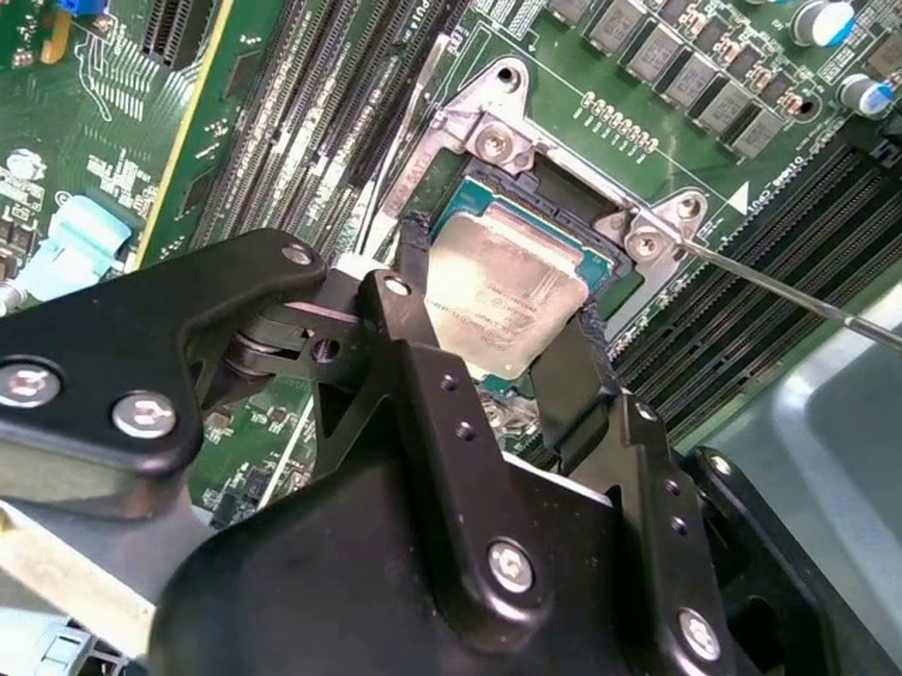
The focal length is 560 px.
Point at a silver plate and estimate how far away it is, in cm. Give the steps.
Pixel: (505, 289)
Edge pixels: (436, 240), (553, 335)
Size in pixels = √((553 − 436)² + (335 − 240)²) = 151 px
True size ≈ 4.0 cm
Depth = focal length × true size / size in pixels = 560 × 4.0 / 151 = 14.8 cm
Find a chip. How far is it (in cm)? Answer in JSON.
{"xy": [656, 52], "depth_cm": 11.7}
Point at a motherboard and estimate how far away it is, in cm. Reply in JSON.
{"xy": [584, 165], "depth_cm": 13.3}
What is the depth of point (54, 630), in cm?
21.6
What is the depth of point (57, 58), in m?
0.121
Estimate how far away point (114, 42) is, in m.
0.126
